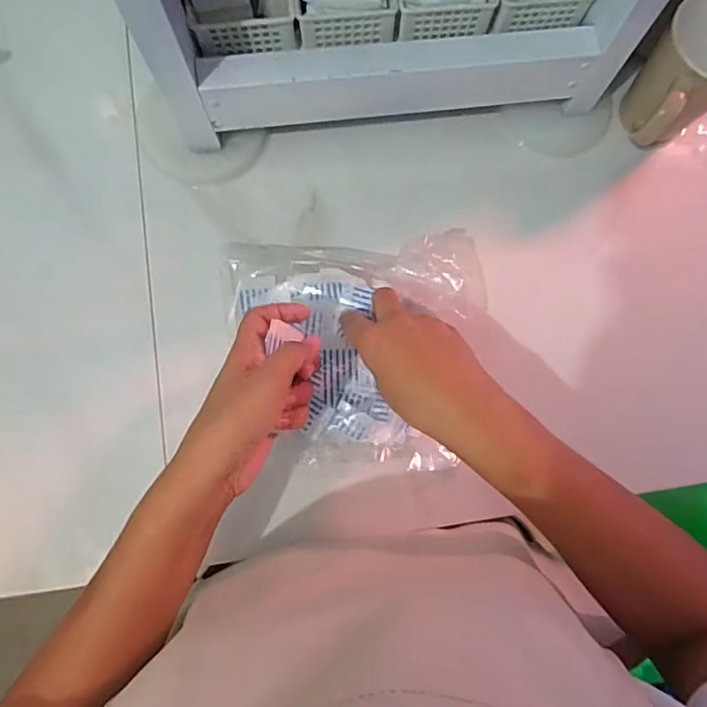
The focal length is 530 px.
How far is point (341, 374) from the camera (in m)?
0.378
